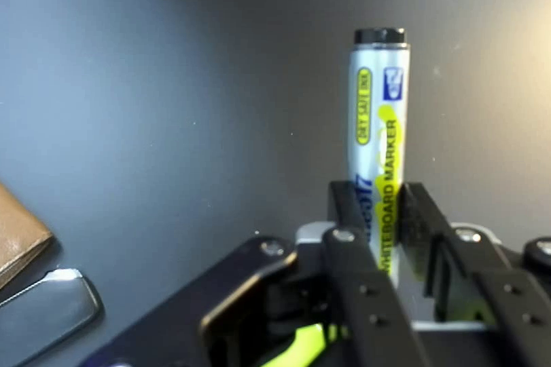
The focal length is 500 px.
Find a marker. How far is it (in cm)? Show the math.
Position in the image: (380, 53)
Opposite edges: (348, 153), (404, 156)
Span in pixels = √((404 - 348)² + (156 - 153)²) = 56 px
Actual span ≈ 1.8 cm
Depth = focal length · actual span / span in pixels = 500 · 1.8 / 56 = 16.1 cm
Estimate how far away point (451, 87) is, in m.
0.40
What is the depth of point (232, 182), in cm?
33.6
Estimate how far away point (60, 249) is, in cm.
30.2
